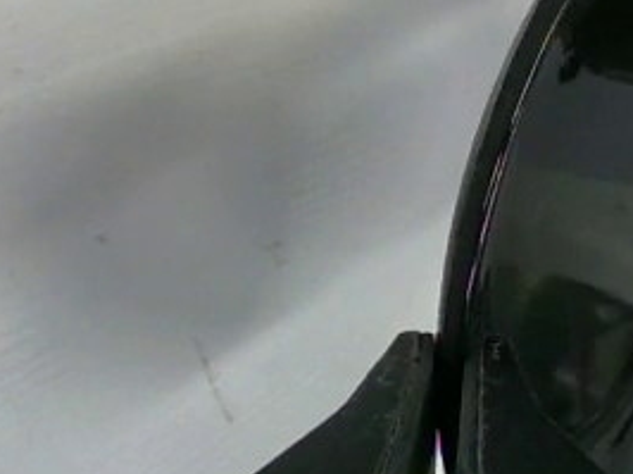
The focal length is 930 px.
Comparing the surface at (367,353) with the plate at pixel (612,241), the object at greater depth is the surface at (367,353).
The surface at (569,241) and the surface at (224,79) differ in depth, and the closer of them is the surface at (569,241).
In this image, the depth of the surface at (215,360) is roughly 28.6 cm.
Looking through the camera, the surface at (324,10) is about 29.4 cm away.
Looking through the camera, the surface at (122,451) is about 27.3 cm away.
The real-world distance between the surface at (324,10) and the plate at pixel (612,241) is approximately 13.7 cm.
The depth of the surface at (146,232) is 26.9 cm.
